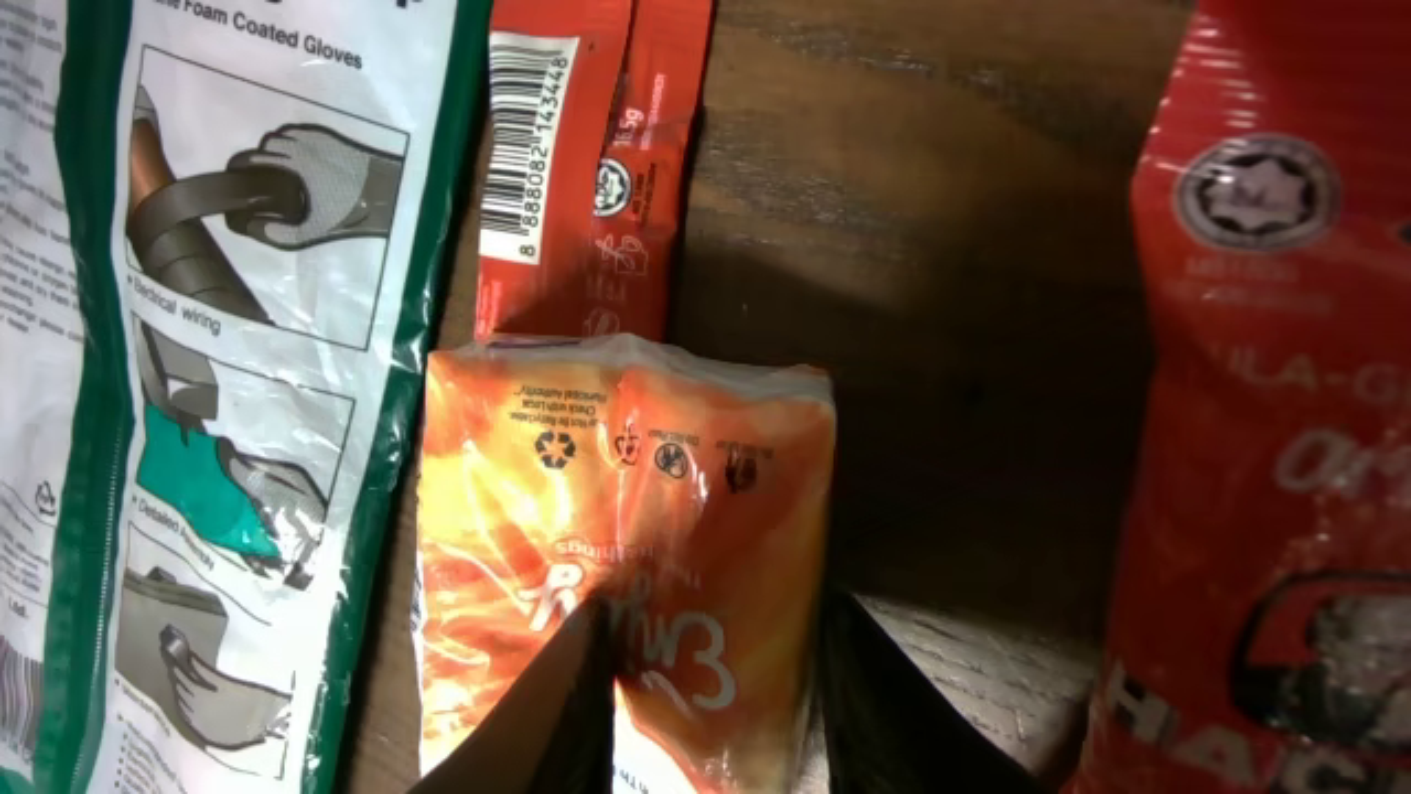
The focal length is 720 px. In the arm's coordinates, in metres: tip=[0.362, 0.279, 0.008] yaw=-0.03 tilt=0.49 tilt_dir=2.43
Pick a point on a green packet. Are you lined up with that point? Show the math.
Green packet: pixel (237, 131)
Going straight down, the gripper lands at: (697, 656)
Offset right in the picture ~ -0.083 m
Offset up in the picture ~ 0.075 m
Picture right, in the arm's axes = (cos(yaw), sin(yaw)) = (cos(-0.03), sin(-0.03)) = (1.000, -0.030)
Picture up, in the arm's axes = (-sin(yaw), cos(yaw)) = (0.030, 1.000)
Move = offset right * picture right + offset up * picture up = -0.083 * (1.000, -0.030) + 0.075 * (0.030, 1.000) = (-0.081, 0.077) m
Target = tip + move = (0.362, 0.279) + (-0.081, 0.077) = (0.281, 0.356) m
Distance to move = sqrt((-0.081)**2 + 0.077**2) = 0.112 m
Lined up (within 0.02 m)? 0.112 >= 0.02, so no
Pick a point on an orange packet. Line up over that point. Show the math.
Orange packet: pixel (629, 459)
Going straight down, the gripper lands at: (697, 656)
Offset right in the picture ~ -0.004 m
Offset up in the picture ~ 0.028 m
Picture right, in the arm's axes = (cos(yaw), sin(yaw)) = (cos(-0.03), sin(-0.03)) = (1.000, -0.030)
Picture up, in the arm's axes = (-sin(yaw), cos(yaw)) = (0.030, 1.000)
Move = offset right * picture right + offset up * picture up = -0.004 * (1.000, -0.030) + 0.028 * (0.030, 1.000) = (-0.003, 0.028) m
Target = tip + move = (0.362, 0.279) + (-0.003, 0.028) = (0.359, 0.307) m
Distance to move = sqrt((-0.003)**2 + 0.028**2) = 0.028 m
Lined up to begin with (within 0.02 m)? 0.028 >= 0.02, so no
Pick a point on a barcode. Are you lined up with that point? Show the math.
Barcode: pixel (532, 62)
Going straight down, the gripper lands at: (697, 656)
Offset right in the picture ~ -0.029 m
Offset up in the picture ~ 0.081 m
Picture right, in the arm's axes = (cos(yaw), sin(yaw)) = (cos(-0.03), sin(-0.03)) = (1.000, -0.030)
Picture up, in the arm's axes = (-sin(yaw), cos(yaw)) = (0.030, 1.000)
Move = offset right * picture right + offset up * picture up = -0.029 * (1.000, -0.030) + 0.081 * (0.030, 1.000) = (-0.027, 0.082) m
Target = tip + move = (0.362, 0.279) + (-0.027, 0.082) = (0.335, 0.361) m
Distance to move = sqrt((-0.027)**2 + 0.082**2) = 0.086 m
Lined up (within 0.02 m)? 0.086 >= 0.02, so no
